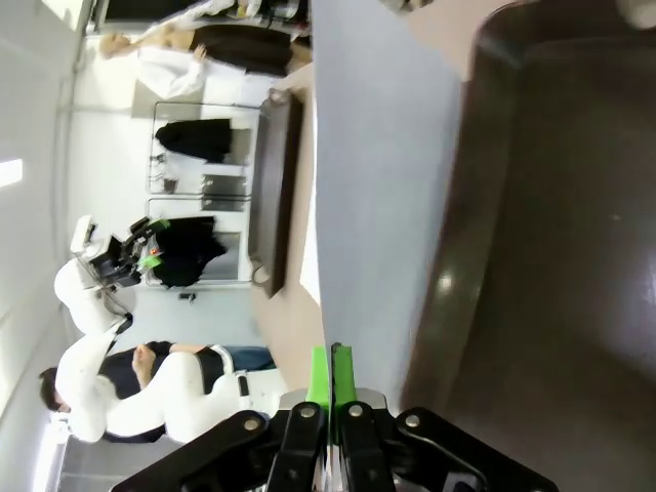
Q: Using depth, how far is the sheet @ 379,185 from the dark tray @ 554,256?
A: 4.5 in
Q: Is it more than 46 in from the camera to pixel 32,150?
A: Yep
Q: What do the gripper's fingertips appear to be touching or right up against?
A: The edge of a grey sheet
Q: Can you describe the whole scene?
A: The view is turned on its side and shows a bright room with a tan work surface holding dark trays and a flat grey sheet. A black gripper with green fingertips is in the foreground, and a white robot arm stands across from it. Behind the work surface there are people and racks with dark clothing hanging on them.
Q: Along the camera's optical axis, how much farther is the dark tray @ 554,256 than the sheet @ 379,185?
A: 1.3 in
Q: Where along the depth axis is pixel 357,459, counting from the camera?
A: 3.1 in
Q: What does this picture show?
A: A sideways view from a robot gripper beside a flat grey sheet and a big dark tray, with a white robot arm and people in the background.
